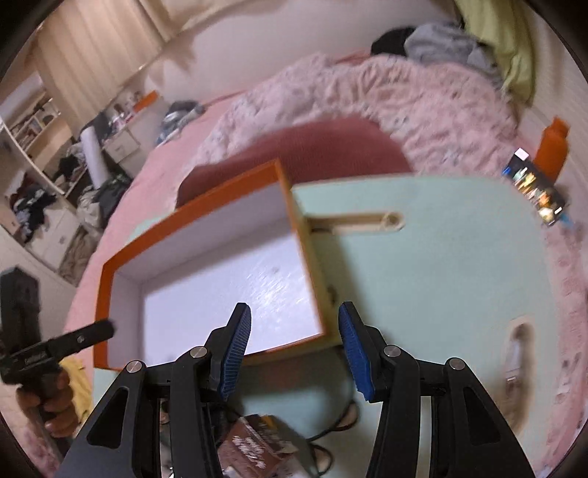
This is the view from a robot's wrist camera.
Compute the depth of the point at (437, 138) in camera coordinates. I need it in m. 0.382 m
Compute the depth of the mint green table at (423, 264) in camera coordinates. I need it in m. 0.151 m
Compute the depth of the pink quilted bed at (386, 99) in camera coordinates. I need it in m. 0.526 m
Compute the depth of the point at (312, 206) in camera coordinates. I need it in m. 0.210 m
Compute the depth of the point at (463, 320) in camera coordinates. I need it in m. 0.121 m
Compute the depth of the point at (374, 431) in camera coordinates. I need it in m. 0.109 m
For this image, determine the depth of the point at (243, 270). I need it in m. 0.203 m
